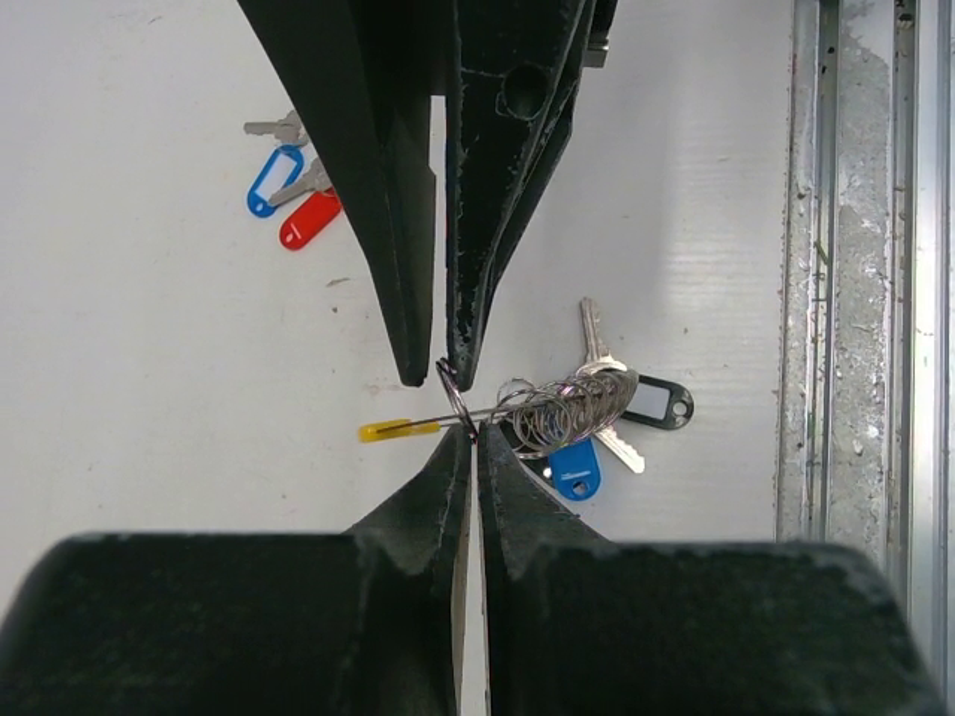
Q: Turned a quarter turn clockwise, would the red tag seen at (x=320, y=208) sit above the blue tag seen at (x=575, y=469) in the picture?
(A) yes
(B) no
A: A
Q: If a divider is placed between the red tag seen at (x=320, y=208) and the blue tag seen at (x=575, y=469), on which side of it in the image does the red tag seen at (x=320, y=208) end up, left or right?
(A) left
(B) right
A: A
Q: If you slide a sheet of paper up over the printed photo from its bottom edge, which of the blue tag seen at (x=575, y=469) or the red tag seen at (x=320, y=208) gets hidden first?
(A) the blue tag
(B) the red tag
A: A
